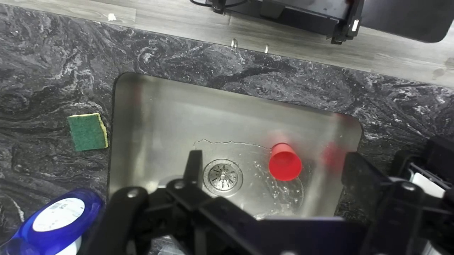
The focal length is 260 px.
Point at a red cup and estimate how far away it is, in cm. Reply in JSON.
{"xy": [284, 165], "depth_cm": 62.4}
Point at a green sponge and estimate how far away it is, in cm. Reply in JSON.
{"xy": [89, 134], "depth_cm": 56.7}
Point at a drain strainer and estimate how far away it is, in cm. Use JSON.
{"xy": [222, 174], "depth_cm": 73.3}
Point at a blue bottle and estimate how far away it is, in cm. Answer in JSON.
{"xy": [48, 234], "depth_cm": 48.4}
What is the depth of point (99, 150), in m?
0.585
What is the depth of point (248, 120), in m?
0.679
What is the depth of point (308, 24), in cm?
113.6
